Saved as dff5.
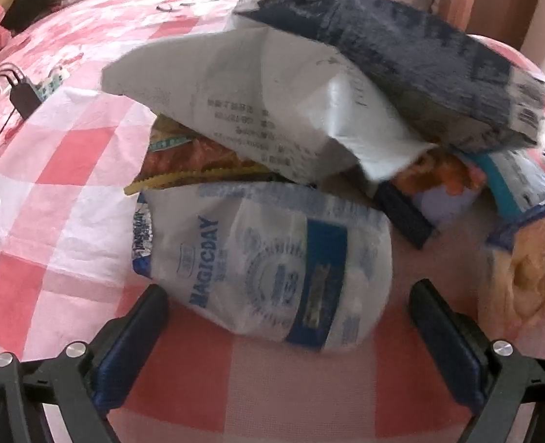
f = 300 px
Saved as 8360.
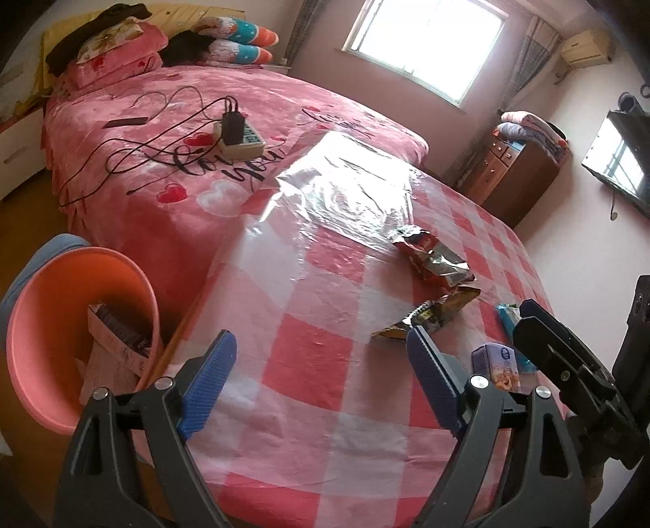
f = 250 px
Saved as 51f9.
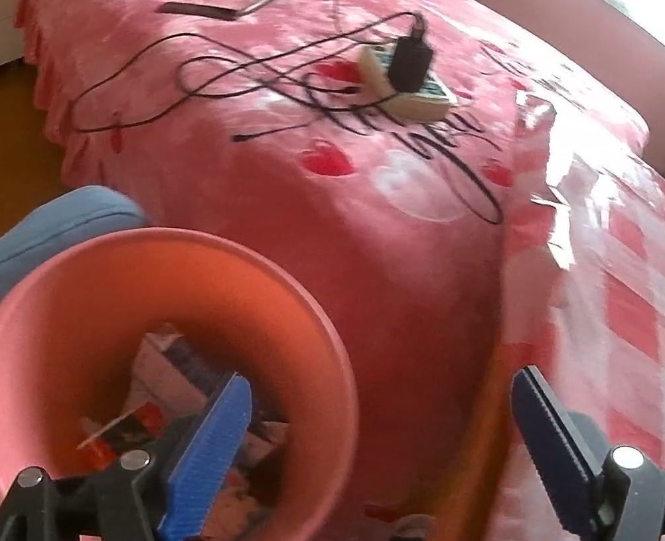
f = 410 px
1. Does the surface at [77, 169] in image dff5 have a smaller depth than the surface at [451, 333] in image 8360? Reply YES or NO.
YES
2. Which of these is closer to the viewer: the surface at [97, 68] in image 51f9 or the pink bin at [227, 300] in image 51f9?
The pink bin at [227, 300] in image 51f9
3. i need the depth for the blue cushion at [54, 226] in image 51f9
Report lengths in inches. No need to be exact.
10 inches
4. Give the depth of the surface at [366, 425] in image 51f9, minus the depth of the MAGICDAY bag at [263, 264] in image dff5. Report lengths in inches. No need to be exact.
7 inches
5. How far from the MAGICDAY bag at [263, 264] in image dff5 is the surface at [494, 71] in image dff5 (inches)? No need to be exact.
4 inches
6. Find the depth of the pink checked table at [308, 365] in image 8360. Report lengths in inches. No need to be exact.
6 inches
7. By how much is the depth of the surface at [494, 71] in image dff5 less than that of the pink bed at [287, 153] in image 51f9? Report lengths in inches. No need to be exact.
11 inches
